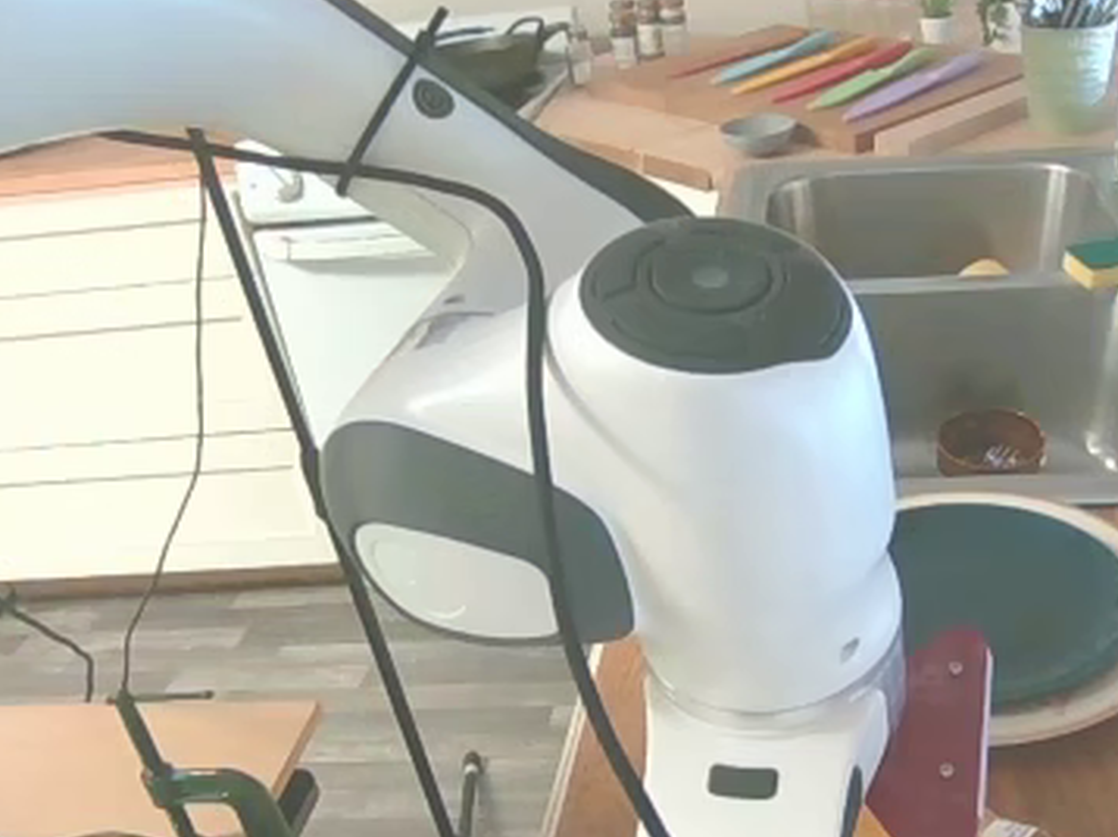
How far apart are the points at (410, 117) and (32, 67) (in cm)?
11.2
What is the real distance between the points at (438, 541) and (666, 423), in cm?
8.4
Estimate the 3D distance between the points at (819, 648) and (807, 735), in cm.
3.3
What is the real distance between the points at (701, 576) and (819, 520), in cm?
3.7
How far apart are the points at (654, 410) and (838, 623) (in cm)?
9.6
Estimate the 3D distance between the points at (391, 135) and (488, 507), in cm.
15.3
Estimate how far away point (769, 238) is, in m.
0.335
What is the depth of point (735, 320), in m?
0.309
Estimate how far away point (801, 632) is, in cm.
36.1
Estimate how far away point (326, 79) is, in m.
0.403
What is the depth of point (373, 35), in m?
0.409
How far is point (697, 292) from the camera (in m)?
0.317
